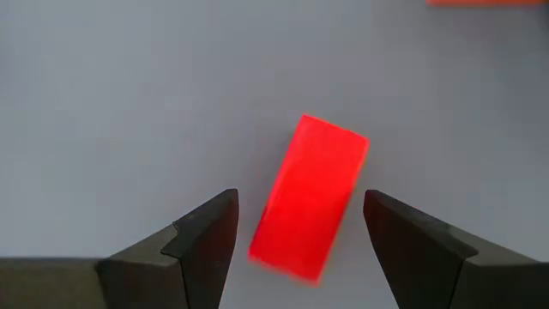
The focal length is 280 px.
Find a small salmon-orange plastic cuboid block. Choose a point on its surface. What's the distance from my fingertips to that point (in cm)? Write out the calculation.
Where the fingertips would meet: at (302, 205), depth ~ 11.0 cm
Small salmon-orange plastic cuboid block: at (322, 162), depth ~ 11.1 cm
Ahead = object depth - fingertip depth = 11.1 - 11.0 = 0.1 cm
Right of the fingertips ~ 0.8 cm
Down from the fingertips ~ -1.7 cm
Straight-line distance = sqrt(ahead**2 + right**2 + down**2) = sqrt(0.1**2 + 0.8**2 + (-1.7)**2) = 1.9 cm
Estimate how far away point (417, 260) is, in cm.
7.3
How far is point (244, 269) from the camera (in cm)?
13.4
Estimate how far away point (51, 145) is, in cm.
14.1
